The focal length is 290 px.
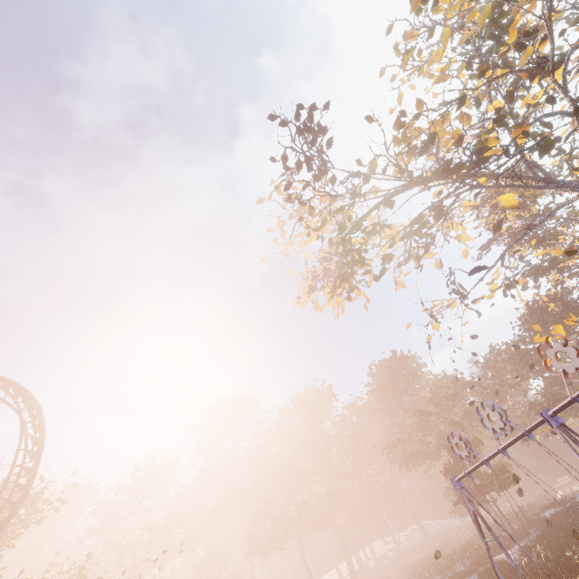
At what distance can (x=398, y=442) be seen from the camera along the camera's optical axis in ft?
150

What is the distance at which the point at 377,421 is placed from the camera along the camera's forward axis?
7519 centimetres

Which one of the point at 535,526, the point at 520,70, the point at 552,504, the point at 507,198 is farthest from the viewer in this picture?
the point at 552,504

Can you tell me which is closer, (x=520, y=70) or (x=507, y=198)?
(x=520, y=70)

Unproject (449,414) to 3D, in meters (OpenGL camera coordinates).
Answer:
(27.91, -21.90, -50.59)

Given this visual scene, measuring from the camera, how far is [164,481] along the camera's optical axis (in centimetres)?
5269

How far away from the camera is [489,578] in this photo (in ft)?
67.3

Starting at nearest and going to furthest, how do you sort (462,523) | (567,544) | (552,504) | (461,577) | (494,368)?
(567,544) < (461,577) < (552,504) < (494,368) < (462,523)

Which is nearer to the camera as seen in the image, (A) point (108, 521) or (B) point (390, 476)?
(A) point (108, 521)

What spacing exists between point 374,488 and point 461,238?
70902 millimetres

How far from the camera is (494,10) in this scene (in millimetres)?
15398

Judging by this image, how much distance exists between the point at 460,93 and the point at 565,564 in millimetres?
28514

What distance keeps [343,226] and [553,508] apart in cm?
4227

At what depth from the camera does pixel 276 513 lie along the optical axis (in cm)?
5353

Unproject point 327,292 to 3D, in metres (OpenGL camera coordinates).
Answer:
(3.34, -0.28, -25.17)

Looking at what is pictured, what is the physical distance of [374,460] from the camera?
58.4 metres

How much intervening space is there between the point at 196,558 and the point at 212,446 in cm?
2926

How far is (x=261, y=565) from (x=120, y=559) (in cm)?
3880

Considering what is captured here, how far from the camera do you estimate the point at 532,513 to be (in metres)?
38.1

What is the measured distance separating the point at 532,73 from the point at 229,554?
74981mm

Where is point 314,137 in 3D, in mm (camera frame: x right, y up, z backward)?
(1399, 8522, -16281)

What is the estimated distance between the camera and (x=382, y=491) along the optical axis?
71250 mm

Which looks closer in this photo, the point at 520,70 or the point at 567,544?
the point at 520,70
